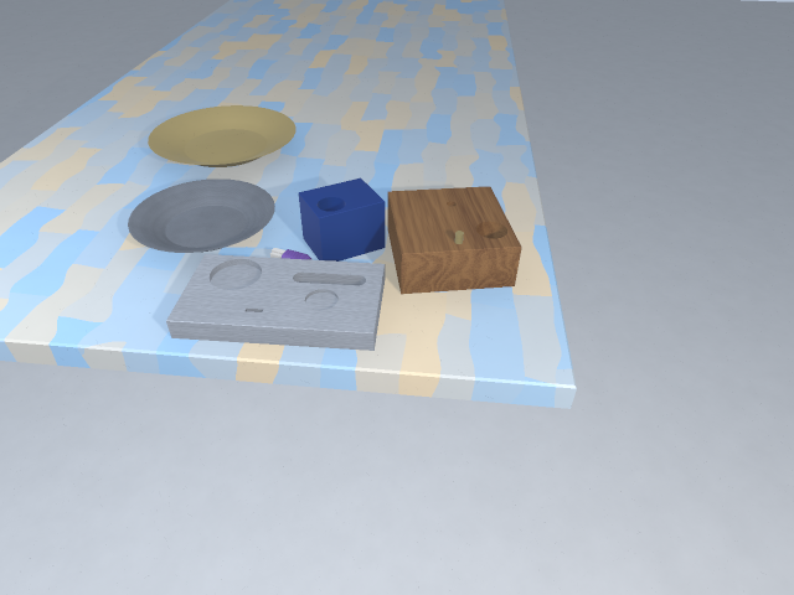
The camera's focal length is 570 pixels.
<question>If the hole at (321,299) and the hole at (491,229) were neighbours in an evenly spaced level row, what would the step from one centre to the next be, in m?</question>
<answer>0.183 m.</answer>
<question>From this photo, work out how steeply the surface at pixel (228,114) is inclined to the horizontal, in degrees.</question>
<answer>28°.</answer>
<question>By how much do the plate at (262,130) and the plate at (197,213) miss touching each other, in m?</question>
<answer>0.034 m.</answer>
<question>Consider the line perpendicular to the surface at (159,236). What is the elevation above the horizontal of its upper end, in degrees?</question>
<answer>63°.</answer>
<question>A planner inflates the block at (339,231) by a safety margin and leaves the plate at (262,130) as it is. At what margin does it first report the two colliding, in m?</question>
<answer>0.170 m.</answer>
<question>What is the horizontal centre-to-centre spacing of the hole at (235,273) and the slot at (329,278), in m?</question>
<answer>0.092 m.</answer>
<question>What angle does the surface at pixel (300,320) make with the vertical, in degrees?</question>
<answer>90°.</answer>
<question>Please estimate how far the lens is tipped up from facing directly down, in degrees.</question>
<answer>51°.</answer>
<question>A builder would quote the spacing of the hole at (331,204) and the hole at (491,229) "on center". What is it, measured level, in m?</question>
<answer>0.166 m.</answer>
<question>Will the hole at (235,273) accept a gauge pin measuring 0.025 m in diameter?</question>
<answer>Yes.</answer>
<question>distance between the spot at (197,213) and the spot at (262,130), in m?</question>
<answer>0.237 m.</answer>
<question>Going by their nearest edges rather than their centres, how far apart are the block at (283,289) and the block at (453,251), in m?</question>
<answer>0.013 m.</answer>
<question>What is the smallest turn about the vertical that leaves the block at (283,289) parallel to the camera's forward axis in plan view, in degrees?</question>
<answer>86°.</answer>
